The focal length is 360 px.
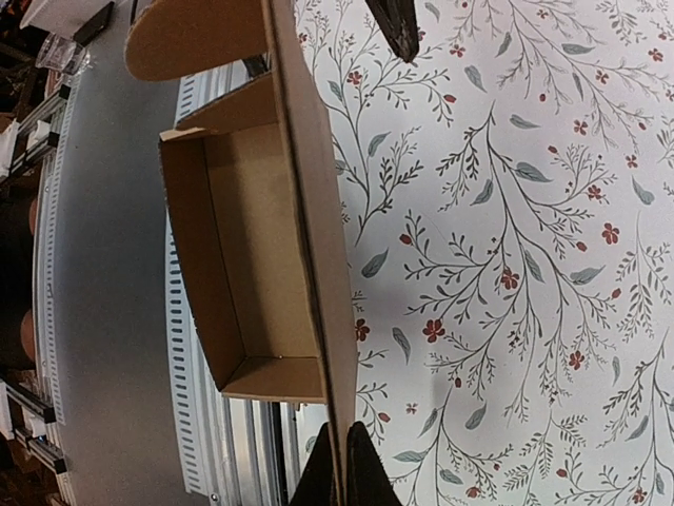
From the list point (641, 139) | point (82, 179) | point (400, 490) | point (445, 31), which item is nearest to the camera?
point (400, 490)

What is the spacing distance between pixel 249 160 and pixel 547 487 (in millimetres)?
355

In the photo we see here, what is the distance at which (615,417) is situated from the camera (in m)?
0.215

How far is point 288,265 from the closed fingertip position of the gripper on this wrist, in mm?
156

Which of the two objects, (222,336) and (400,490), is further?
(222,336)

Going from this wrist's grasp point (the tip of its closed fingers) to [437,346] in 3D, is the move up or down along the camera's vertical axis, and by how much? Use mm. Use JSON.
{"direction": "down", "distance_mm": 24}

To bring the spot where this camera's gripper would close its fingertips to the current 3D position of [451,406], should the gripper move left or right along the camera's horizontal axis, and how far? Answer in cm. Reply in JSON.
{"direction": "right", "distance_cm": 9.1}

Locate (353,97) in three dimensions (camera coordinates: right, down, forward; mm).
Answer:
(14, -147, 324)

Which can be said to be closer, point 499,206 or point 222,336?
point 222,336

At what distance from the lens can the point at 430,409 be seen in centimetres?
27.4

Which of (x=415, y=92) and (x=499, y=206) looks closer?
(x=499, y=206)

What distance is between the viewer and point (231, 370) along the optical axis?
249mm

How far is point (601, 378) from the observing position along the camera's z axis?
0.736 ft

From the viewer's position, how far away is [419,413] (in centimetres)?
27.6

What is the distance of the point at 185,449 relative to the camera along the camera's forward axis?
36.0 centimetres

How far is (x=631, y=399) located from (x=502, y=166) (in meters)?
0.228

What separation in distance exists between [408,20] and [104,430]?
2.010 feet

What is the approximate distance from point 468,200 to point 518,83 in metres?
0.121

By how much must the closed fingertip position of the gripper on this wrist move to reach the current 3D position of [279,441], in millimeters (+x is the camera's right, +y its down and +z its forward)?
(-62, 143, 239)

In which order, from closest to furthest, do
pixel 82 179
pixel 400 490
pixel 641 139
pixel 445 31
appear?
pixel 400 490
pixel 641 139
pixel 445 31
pixel 82 179

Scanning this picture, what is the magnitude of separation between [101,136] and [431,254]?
534 millimetres

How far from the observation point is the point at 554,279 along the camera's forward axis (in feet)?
0.815

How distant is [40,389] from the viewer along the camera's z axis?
0.519 metres

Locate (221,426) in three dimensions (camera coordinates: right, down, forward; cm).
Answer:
(-12.6, 18.9, 34.4)

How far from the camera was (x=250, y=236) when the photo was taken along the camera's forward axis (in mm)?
241

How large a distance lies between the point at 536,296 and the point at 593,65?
221 millimetres

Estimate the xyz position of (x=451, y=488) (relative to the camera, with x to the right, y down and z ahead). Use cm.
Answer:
(9.9, 20.8, 25.7)
